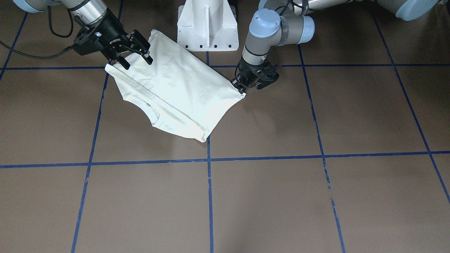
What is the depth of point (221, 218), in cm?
75.6
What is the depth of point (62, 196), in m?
0.76
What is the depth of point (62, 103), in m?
0.89
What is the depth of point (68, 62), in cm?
97.1
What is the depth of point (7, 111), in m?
0.88
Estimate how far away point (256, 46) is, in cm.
70.3
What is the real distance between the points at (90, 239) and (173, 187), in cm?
27.6
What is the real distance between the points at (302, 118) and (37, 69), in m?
1.05
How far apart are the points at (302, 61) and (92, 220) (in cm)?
97.0
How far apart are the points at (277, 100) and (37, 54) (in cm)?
98.0
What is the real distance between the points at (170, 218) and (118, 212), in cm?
16.2
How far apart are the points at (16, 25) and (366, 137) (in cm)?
150.1
